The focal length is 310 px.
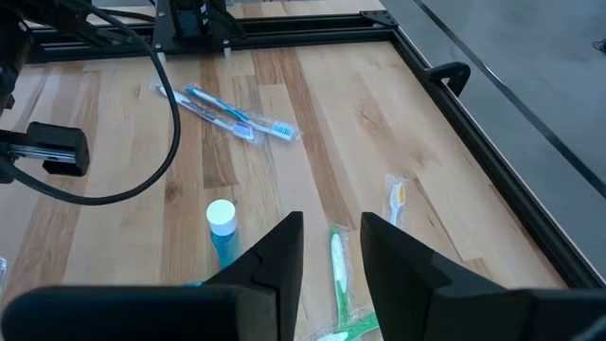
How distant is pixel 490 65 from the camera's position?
2.191 metres

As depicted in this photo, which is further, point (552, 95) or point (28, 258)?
point (552, 95)

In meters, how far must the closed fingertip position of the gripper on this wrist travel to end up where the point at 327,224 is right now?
0.236

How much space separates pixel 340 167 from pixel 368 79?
0.202 m

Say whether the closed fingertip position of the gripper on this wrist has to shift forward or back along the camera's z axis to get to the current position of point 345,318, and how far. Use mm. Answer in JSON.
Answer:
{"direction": "forward", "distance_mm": 169}

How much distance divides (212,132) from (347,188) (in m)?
0.194

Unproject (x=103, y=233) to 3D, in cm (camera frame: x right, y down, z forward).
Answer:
(-20.6, 6.4, 31.5)

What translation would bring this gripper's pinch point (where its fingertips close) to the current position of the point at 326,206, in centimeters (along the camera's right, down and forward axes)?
(1.6, 2.2, 24.5)

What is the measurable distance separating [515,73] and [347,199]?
2.414 m

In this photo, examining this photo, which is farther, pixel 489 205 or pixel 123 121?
pixel 123 121

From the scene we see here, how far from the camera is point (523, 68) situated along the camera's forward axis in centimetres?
219.2

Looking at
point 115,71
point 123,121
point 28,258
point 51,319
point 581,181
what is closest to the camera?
point 51,319

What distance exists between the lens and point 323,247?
323 millimetres

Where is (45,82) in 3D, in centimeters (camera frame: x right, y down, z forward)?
(-38.1, -13.1, 45.1)

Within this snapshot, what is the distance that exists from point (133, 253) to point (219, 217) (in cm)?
13.2

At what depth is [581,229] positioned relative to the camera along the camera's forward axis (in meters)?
1.397

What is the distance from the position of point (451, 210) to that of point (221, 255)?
0.264m

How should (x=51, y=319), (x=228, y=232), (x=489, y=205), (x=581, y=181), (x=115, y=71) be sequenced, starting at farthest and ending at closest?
(x=581, y=181)
(x=115, y=71)
(x=489, y=205)
(x=228, y=232)
(x=51, y=319)

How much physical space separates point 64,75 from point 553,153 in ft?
7.006

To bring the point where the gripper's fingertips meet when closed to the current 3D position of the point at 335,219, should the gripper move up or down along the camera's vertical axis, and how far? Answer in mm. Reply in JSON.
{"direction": "down", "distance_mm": 35}

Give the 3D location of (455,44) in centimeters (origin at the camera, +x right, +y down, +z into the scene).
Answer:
(116.7, -96.6, 233.2)

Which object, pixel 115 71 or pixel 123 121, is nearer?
pixel 123 121

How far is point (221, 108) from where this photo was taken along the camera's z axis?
0.441 metres

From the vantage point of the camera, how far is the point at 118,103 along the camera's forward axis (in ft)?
1.428

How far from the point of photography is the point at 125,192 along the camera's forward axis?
0.339m

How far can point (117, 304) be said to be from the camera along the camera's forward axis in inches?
1.39

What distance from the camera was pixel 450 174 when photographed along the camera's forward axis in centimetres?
39.5
